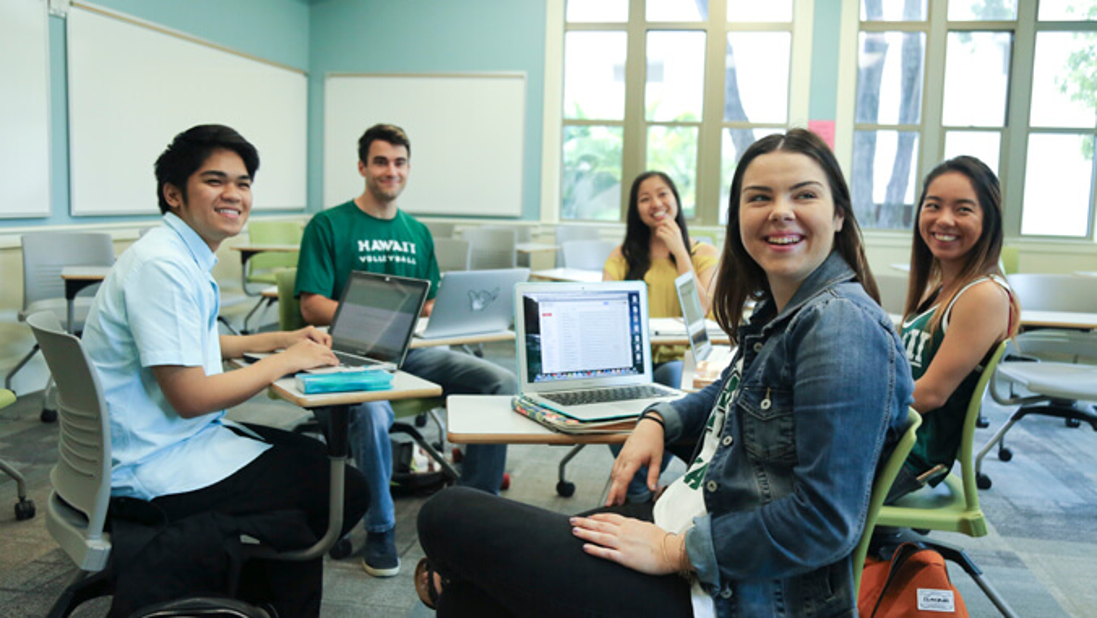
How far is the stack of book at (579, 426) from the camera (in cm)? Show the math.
Edge pixels: (511, 407), (632, 428)
Physical span ≈ 27.8 cm
Span in the image = sqrt((632 - 511)^2 + (428 - 407)^2) = 123 px
Focal length ≈ 860 px
Distance = focal length * physical span / span in the image = 860 * 27.8 / 123 = 194.4 cm
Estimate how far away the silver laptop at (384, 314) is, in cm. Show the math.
Edge pixels: (391, 275), (358, 367)
Physical span ≈ 27.7 cm
Span in the image = sqrt((391 - 358)^2 + (367 - 275)^2) = 98 px
Distance = focal length * physical span / span in the image = 860 * 27.7 / 98 = 243.1 cm
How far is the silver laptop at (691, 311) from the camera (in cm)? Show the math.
Edge pixels: (683, 274), (704, 359)
Physical span ≈ 26.6 cm
Span in the image = sqrt((704 - 683)^2 + (359 - 274)^2) = 88 px
Distance = focal length * physical span / span in the image = 860 * 26.6 / 88 = 260.0 cm
